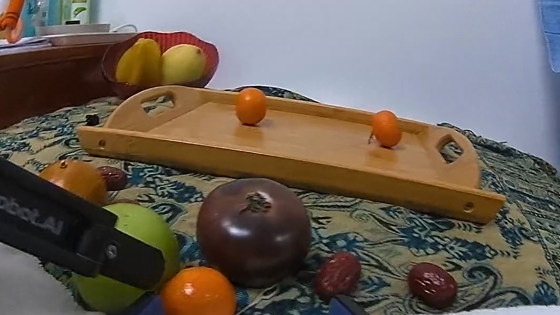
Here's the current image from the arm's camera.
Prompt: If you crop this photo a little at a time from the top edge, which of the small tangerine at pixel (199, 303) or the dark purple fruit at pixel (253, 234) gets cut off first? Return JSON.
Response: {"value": "the dark purple fruit"}

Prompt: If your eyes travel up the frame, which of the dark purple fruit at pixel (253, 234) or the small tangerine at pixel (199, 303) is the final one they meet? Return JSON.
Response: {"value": "the dark purple fruit"}

